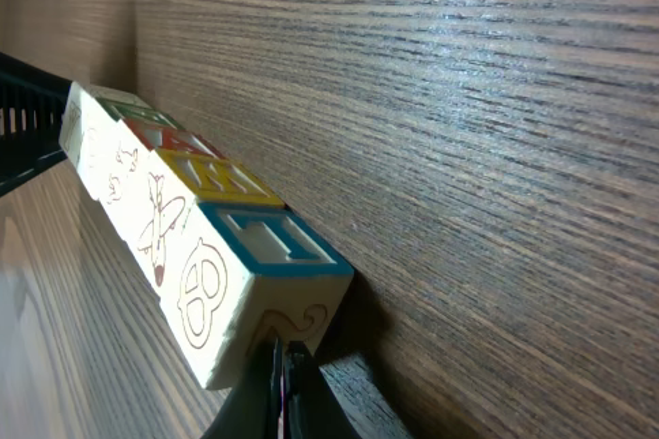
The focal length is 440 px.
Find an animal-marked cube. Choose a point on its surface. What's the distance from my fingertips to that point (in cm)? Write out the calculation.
Where the fingertips would meet: pixel (280, 362), depth ≈ 9.5 cm
Animal-marked cube: pixel (256, 277), depth ≈ 8.4 cm
Ahead = object depth - fingertip depth = 8.4 - 9.5 = -1.1 cm
Right of the fingertips ≈ -0.5 cm
Down from the fingertips ≈ -2.0 cm
Total distance = √(ahead² + right² + down²) = √((-1.1)² + (-0.5)² + (-2.0)²) = 2.3 cm
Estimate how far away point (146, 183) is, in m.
0.122
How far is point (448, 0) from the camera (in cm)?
9.1
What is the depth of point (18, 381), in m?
0.348
